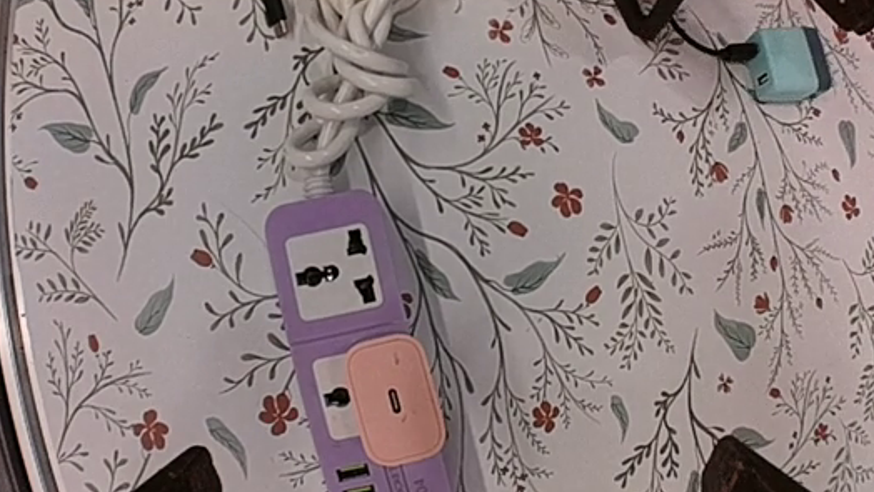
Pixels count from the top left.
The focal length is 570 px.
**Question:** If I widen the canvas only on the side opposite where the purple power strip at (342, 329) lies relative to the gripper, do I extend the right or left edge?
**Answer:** right

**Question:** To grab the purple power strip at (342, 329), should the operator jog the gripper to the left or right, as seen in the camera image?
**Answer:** left

